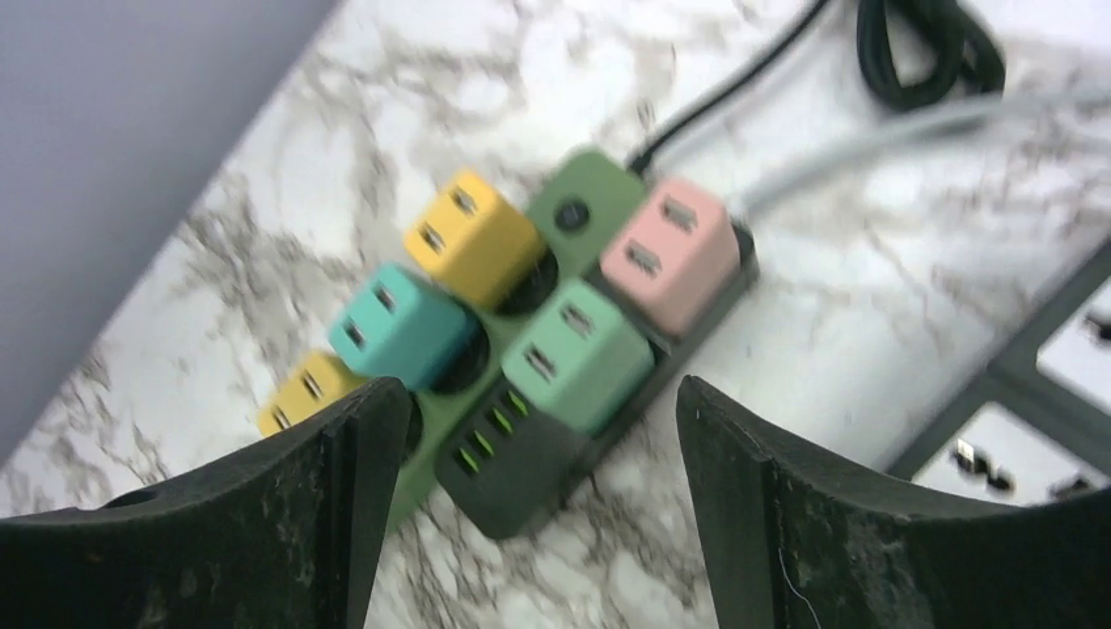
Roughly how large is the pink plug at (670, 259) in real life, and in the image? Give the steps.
True span ≈ 4.4 cm
Edges: (636, 303), (719, 200)
Span in the image = √((719 − 636)² + (303 − 200)²) = 132 px
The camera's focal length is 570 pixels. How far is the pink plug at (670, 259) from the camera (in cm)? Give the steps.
Distance from the camera = focal length × true span ÷ span in the image = 570 × 4.4 ÷ 132 = 19.0 cm
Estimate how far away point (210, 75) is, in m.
0.396
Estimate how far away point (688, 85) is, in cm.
28.0
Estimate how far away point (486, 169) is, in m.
0.309
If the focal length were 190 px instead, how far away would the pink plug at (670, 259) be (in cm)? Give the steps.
Distance from the camera = focal length × true span ÷ span in the image = 190 × 4.4 ÷ 132 = 6.3 cm
